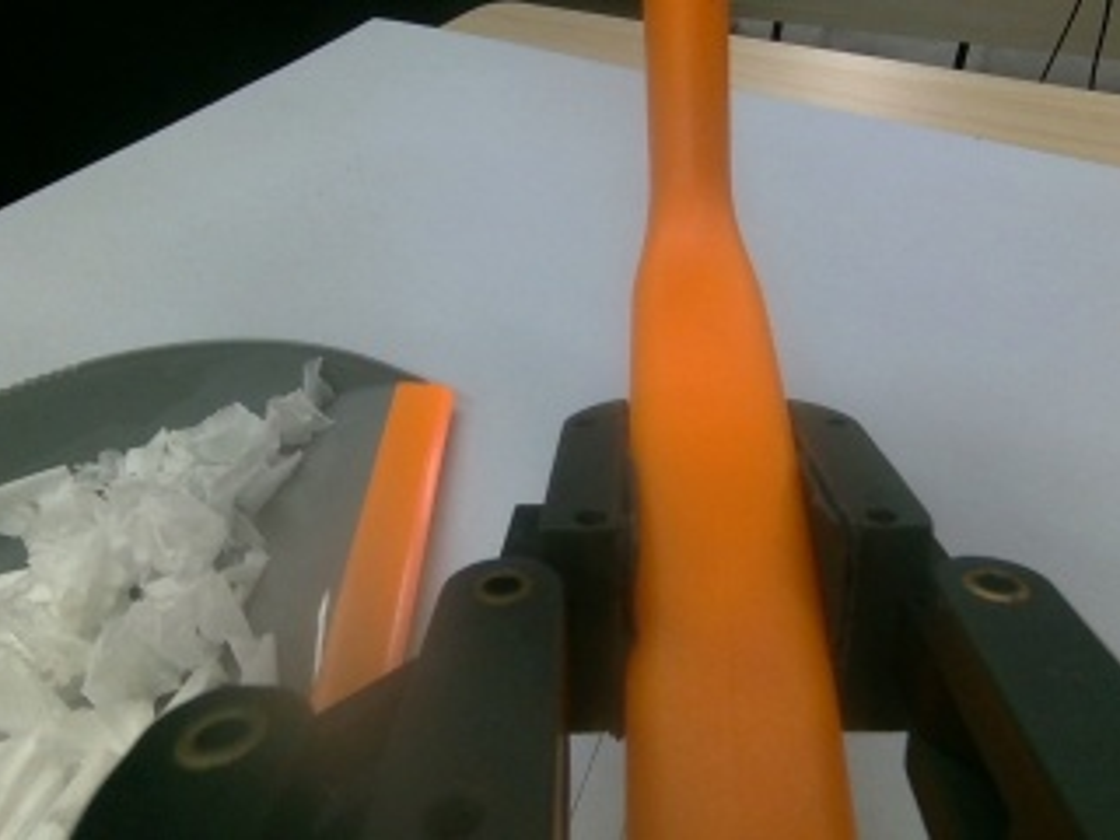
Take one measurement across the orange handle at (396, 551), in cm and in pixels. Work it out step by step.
True size ≈ 1.8 cm
Edges: (356, 541), (420, 558)
Apparent size = sqrt((420 - 356)^2 + (558 - 541)^2) = 66 px
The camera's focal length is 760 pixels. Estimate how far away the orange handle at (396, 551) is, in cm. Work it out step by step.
Depth = focal length * true size / apparent size = 760 * 1.8 / 66 = 20.7 cm
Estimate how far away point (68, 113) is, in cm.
59.7
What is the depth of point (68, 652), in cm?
17.1
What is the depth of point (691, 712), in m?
0.075
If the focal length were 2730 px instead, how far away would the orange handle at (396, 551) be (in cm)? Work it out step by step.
Depth = focal length * true size / apparent size = 2730 * 1.8 / 66 = 74.5 cm
